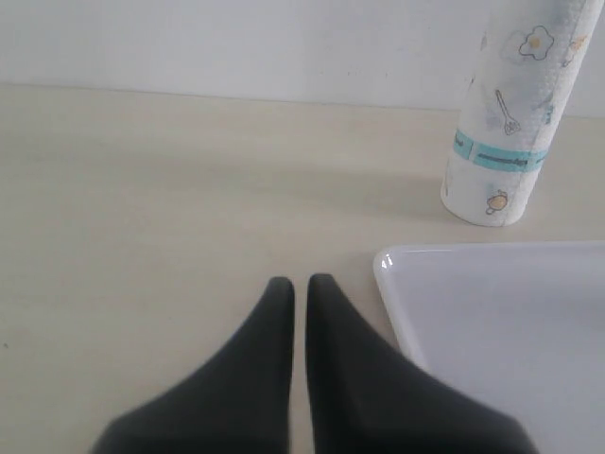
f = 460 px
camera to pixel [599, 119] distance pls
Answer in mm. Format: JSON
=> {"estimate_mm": 674}
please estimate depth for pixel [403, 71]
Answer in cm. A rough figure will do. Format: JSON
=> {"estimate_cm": 64}
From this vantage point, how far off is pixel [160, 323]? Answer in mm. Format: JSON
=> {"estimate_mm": 318}
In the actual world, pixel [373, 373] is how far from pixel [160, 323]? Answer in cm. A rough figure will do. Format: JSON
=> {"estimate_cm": 27}
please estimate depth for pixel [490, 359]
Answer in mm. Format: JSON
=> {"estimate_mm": 307}
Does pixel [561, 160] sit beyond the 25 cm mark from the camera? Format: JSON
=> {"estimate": true}
